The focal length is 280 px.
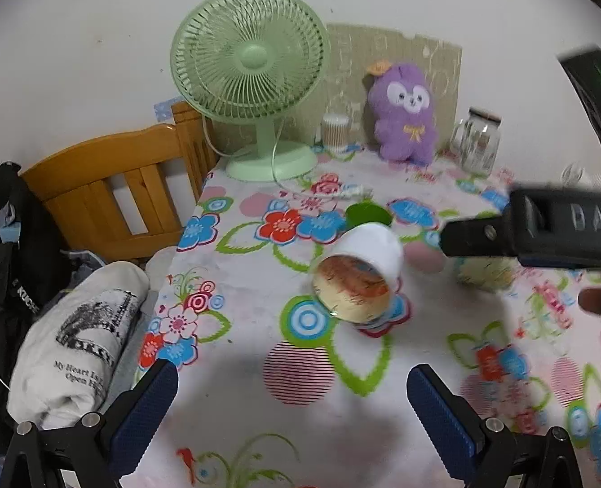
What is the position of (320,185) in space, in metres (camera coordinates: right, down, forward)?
(0.033, -0.095, 0.443)

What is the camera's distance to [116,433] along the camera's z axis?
0.166ft

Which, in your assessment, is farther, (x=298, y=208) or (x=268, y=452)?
(x=298, y=208)

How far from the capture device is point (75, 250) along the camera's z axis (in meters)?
0.652

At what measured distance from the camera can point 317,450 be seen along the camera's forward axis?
153mm

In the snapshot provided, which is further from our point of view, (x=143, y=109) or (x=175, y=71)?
(x=143, y=109)

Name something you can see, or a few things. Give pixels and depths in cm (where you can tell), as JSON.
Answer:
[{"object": "purple plush toy", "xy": [404, 112], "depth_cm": 46.8}, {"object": "small container", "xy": [335, 130], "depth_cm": 53.5}, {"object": "glass jar", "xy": [476, 140]}, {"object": "flowered tablecloth", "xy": [288, 419], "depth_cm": 17.3}, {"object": "green desk fan", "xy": [252, 81], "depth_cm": 32.0}, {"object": "white cup", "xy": [359, 279], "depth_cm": 26.2}]

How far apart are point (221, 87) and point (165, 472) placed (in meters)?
0.426

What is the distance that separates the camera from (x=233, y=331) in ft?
0.778

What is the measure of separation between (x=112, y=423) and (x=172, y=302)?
223 millimetres

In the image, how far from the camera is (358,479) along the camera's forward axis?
13.4 centimetres

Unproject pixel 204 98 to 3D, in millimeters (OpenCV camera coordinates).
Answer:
(-131, -211, 335)

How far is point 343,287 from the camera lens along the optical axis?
25.4cm

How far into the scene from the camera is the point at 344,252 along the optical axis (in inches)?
8.28

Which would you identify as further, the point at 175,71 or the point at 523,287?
the point at 175,71

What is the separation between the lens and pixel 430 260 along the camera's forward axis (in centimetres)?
29.9

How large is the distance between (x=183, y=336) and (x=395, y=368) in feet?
0.632

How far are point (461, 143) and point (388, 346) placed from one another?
50.5 cm
